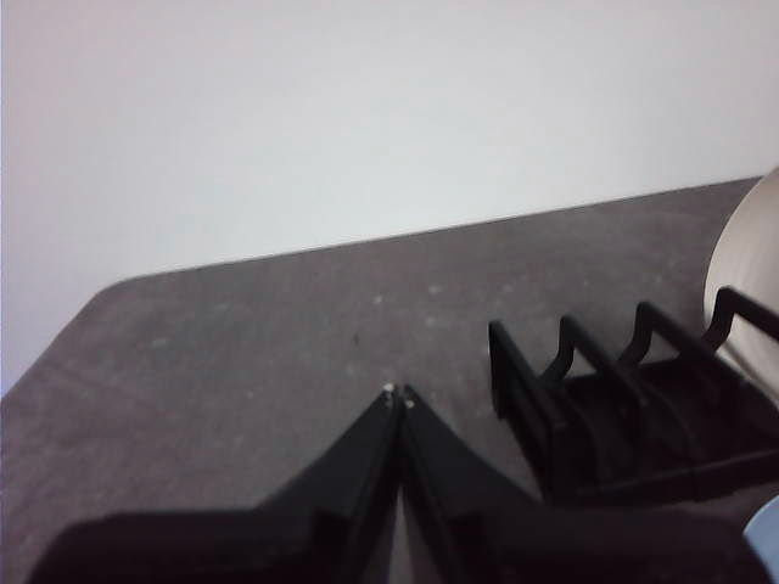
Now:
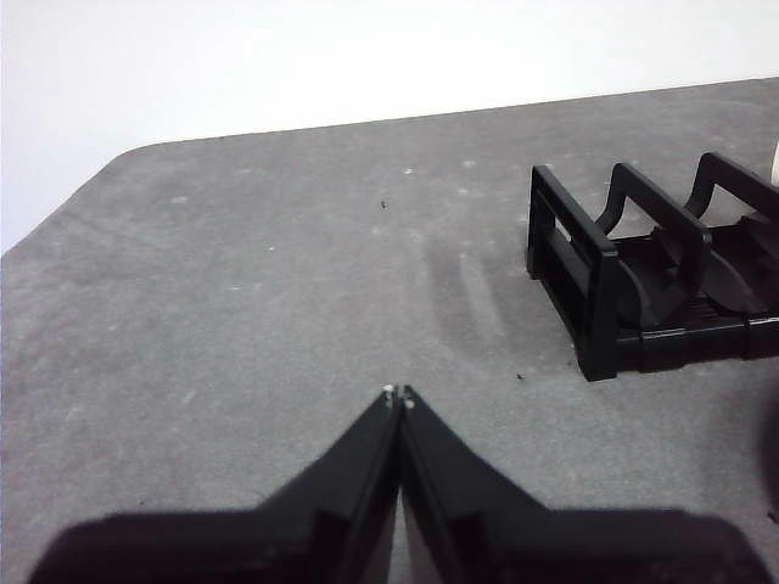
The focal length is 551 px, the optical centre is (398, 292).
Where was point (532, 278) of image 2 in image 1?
[498, 417]
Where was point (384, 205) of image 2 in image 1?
[356, 339]
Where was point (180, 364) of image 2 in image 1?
hidden
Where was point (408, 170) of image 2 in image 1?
[378, 299]
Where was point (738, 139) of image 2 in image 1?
[677, 255]
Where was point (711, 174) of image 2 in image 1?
[648, 321]
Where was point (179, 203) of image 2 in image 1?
[159, 346]
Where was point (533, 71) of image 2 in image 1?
[488, 192]
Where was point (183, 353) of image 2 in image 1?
hidden
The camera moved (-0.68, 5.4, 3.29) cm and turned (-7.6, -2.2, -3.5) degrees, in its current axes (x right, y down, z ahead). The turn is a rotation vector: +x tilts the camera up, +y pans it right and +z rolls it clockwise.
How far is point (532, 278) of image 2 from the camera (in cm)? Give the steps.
Same point in image 1: (498, 417)
Lens distortion: small
With the camera's turn undone = (498, 417) rotated by (7.6, 2.2, 3.5) degrees = (512, 349)
Disparity in y = 349 - 278 = 71 px
Pixels from centre = 349 - 292 = 57 px
Depth = (focal length * move down - pixels from centre * move ahead) / disparity = (551 * 5.4 - 57 * 3.29) / 71 = (2975.4 - 187.53) / 71 = 2787.87 / 71 = 39.3 cm
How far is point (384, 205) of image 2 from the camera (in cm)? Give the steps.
Same point in image 1: (356, 339)
Lens distortion: small
With the camera's turn undone = (356, 339) rotated by (7.6, 2.2, 3.5) degrees = (377, 264)
Disparity in y = 264 - 205 = 59 px
Pixels from centre = 264 - 292 = -28 px
Depth = (focal length * move down - pixels from centre * move ahead) / disparity = (551 * 5.4 - (-28) * 3.29) / 59 = (2975.4 - (-92.12)) / 59 = 3067.52 / 59 = 52.0 cm
